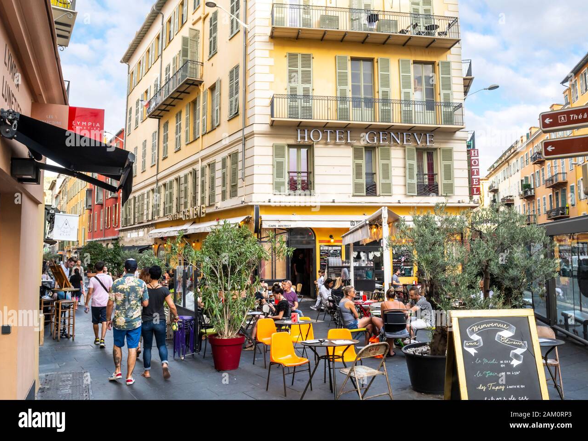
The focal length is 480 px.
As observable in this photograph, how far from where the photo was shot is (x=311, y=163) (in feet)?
64.2

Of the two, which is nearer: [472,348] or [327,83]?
[472,348]

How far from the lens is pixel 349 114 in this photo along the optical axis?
19.5 m

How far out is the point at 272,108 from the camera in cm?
1894

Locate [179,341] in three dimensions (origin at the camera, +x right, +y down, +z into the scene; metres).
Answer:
(-2.15, 2.26, 8.93)

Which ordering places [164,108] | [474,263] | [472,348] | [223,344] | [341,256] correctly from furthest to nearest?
1. [164,108]
2. [341,256]
3. [223,344]
4. [474,263]
5. [472,348]

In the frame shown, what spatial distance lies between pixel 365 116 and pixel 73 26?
12.2 m

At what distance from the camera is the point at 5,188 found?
4.67 metres

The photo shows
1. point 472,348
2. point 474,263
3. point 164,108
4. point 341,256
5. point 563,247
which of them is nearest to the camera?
point 472,348

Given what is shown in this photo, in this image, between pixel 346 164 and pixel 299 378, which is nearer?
pixel 299 378

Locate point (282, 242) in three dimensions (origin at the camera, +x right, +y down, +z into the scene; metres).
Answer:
(-0.22, 0.42, 8.94)

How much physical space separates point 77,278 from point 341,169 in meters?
10.7

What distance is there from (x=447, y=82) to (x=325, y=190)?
23.6 ft

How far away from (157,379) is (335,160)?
1372 centimetres

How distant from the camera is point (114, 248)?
953 inches

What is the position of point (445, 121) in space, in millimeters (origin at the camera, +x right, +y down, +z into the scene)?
(6397, -4190, 20078)

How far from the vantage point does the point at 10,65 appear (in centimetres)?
434

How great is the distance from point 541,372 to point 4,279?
5.54 meters

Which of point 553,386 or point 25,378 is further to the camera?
point 553,386

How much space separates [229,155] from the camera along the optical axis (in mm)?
20851

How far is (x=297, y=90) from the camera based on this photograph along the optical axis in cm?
1950

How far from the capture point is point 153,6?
99.9 ft

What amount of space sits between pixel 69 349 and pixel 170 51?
22.2m
